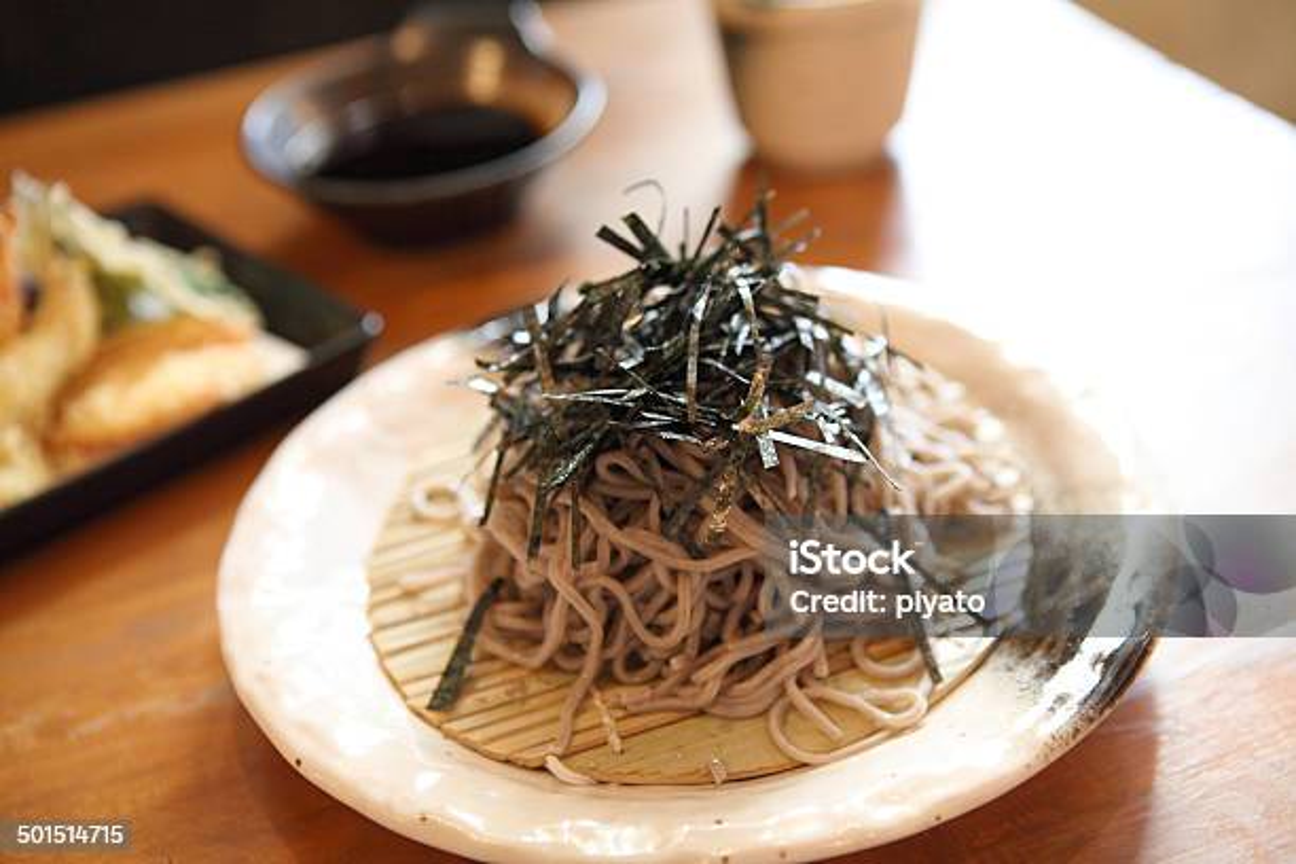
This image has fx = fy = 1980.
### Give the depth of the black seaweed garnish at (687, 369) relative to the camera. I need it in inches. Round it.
20 inches

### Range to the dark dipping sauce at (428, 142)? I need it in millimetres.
792 millimetres

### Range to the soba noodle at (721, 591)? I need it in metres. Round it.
0.53 metres

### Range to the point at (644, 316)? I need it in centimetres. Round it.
54 centimetres

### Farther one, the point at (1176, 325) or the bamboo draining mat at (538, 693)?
the point at (1176, 325)

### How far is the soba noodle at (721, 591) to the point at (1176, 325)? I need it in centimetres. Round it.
21 centimetres

